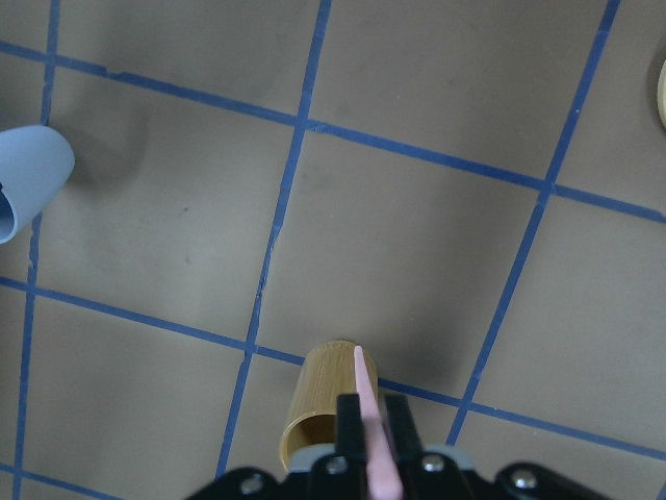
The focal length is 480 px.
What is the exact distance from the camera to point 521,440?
0.518 metres

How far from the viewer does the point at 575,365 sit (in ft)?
1.612

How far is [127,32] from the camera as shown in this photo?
0.444 m

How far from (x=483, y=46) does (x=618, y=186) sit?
7.04 inches

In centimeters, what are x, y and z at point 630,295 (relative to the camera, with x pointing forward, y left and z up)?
(46.8, -28.6, -4.4)

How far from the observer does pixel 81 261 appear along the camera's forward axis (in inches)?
19.96

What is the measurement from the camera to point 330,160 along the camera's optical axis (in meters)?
0.459

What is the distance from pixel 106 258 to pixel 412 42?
14.54 inches

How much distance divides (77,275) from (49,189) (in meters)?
0.119

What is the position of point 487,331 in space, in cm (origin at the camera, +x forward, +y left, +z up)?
(49.0, -15.4, -8.2)

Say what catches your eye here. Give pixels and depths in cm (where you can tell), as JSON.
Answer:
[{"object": "chopstick", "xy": [366, 396]}, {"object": "bamboo cup", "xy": [324, 411], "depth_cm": 38.4}]

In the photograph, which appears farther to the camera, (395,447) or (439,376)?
(439,376)

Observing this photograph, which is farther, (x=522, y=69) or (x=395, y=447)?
(x=522, y=69)

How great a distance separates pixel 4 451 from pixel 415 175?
58.4 centimetres

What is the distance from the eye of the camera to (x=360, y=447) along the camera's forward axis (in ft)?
0.407

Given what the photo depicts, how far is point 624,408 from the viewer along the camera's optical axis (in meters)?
0.500

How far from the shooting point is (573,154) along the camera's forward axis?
17.31 inches

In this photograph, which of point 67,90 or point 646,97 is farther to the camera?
point 67,90
